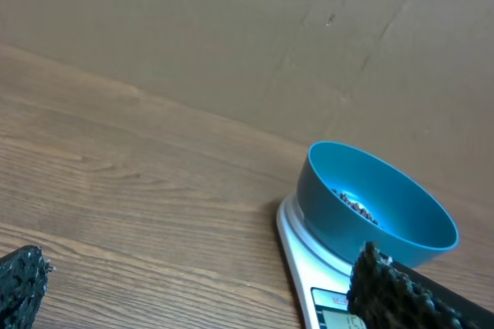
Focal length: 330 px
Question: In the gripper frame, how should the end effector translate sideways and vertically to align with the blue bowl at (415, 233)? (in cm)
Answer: 24.3 centimetres right / 17.7 centimetres down.

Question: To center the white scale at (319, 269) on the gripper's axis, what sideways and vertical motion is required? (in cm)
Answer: 11.6 centimetres right / 17.9 centimetres down.

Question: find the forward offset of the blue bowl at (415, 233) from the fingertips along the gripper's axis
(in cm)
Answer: 22.0 centimetres.

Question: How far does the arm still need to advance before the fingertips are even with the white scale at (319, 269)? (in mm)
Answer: 169 millimetres.

